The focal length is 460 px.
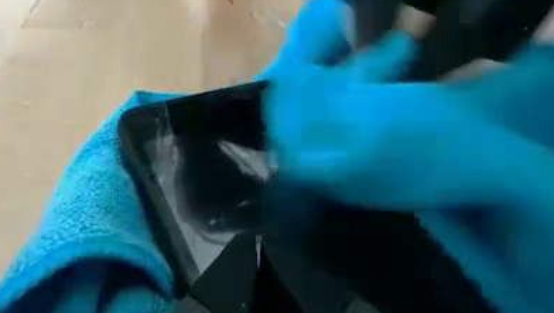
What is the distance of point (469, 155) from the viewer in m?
0.108

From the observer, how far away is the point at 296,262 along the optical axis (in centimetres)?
8.9

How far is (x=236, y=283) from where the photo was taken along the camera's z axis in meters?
0.077

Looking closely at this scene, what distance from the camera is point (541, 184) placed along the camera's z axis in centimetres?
10.6

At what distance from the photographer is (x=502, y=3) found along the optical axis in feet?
0.406

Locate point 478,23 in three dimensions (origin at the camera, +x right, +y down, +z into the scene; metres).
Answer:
(0.050, -0.033, 0.124)

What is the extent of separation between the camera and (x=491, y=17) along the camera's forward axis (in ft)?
0.407

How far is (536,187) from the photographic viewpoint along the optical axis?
4.19 inches

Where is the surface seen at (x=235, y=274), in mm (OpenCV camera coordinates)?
(-8, 21, 81)

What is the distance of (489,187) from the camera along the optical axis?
0.107 meters

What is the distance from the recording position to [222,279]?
0.078 meters
